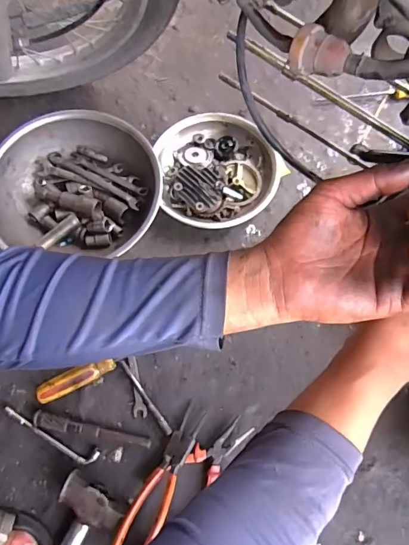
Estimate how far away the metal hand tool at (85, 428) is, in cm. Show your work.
Edges: (33, 418), (150, 447)
True size parallel to the image plane ~ 16.9 cm
Size in pixels = sqrt((150 - 33)**2 + (447 - 418)**2) = 121 px
Focal length ~ 410 px
Depth = focal length * true size / size in pixels = 410 * 16.9 / 121 = 57.3 cm
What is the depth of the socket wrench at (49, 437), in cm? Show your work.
Edges: (3, 409), (100, 455)
True size parallel to the image plane ~ 15.0 cm
Size in pixels = sqrt((100 - 3)**2 + (455 - 409)**2) = 107 px
Depth = focal length * true size / size in pixels = 410 * 15.0 / 107 = 57.5 cm
